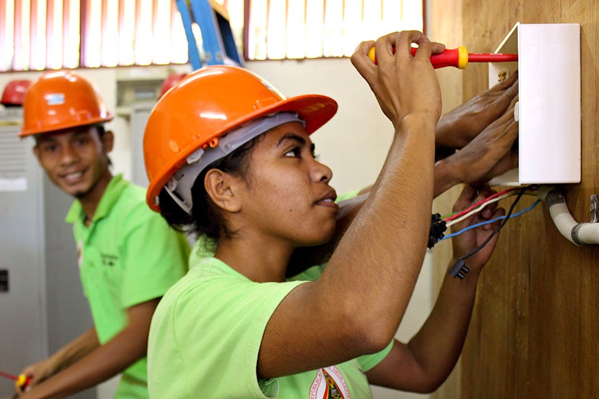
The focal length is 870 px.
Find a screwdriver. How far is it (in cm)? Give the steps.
Position in the image: (457, 57)
Endpoints: (368, 56), (516, 58)
Size in pixels = √((516 - 368)² + (58 - 56)²) = 148 px
Real size ≈ 19.9 cm
Distance from the camera = focal length · real size / size in pixels = 870 · 19.9 / 148 = 117.0 cm
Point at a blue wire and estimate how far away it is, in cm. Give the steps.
Position in the image: (490, 221)
Endpoints: (440, 239), (540, 201)
Size in pixels = √((540 - 440)² + (239 - 201)²) = 107 px
Real size ≈ 16.2 cm
Distance from the camera = focal length · real size / size in pixels = 870 · 16.2 / 107 = 131.7 cm
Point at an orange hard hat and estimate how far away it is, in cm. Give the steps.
Position in the image: (214, 117)
Endpoints: (143, 145), (327, 96)
Size in pixels = √((327 - 143)² + (145 - 96)²) = 190 px
Real size ≈ 30.9 cm
Distance from the camera = focal length · real size / size in pixels = 870 · 30.9 / 190 = 141.5 cm
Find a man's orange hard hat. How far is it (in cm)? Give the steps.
Position in the image: (62, 104)
Endpoints: (23, 110), (101, 98)
Size in pixels = √((101 - 23)² + (110 - 98)²) = 79 px
Real size ≈ 19.5 cm
Distance from the camera = focal length · real size / size in pixels = 870 · 19.5 / 79 = 214.7 cm
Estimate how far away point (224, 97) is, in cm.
139.8
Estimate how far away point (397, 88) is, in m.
1.133
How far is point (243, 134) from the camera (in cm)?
137.1
